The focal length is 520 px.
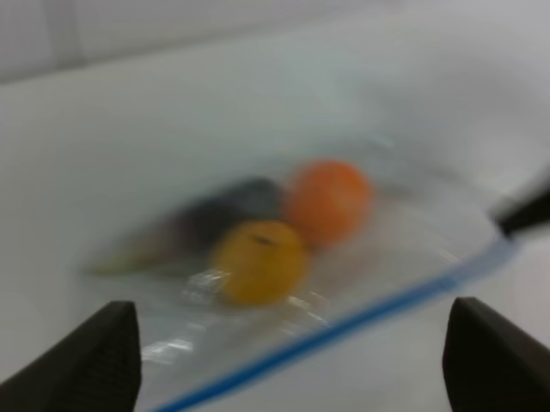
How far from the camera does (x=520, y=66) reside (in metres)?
0.618

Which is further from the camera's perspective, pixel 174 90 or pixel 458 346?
pixel 174 90

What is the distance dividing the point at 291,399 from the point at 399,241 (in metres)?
0.166

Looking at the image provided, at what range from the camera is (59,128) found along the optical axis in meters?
0.496

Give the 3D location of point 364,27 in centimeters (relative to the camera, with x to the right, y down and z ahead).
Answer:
(10.4, -22.2, 63.9)

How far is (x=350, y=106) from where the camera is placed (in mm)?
547

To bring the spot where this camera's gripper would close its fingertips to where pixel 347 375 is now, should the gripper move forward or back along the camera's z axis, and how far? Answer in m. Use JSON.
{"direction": "forward", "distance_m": 0.258}

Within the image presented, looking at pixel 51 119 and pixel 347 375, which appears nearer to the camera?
pixel 347 375

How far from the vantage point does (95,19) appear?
0.536 metres

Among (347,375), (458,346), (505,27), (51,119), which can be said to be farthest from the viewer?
(505,27)

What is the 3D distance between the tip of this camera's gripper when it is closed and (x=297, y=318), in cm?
28.4

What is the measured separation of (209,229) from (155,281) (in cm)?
6.2

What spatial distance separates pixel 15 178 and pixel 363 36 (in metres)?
0.411

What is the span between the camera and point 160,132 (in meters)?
0.502

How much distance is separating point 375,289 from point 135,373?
0.324 metres

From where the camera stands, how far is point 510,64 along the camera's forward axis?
618 mm

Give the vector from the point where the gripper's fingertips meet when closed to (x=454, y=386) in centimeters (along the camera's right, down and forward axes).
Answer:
(3.6, 1.0, -0.5)

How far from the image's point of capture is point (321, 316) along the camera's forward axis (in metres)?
0.406

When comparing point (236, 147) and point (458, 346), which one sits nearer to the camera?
point (458, 346)

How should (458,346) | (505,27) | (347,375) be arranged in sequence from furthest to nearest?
(505,27)
(347,375)
(458,346)

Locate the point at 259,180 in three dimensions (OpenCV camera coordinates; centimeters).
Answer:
(-1.8, -2.6, 47.3)

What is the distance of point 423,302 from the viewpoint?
42.1 cm

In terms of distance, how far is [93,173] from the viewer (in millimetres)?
465

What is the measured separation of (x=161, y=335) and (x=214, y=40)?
0.358m

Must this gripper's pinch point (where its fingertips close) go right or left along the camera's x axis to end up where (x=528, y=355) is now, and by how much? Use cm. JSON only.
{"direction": "right", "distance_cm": 4.1}

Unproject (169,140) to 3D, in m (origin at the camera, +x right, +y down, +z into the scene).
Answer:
(-0.104, -0.066, 0.497)
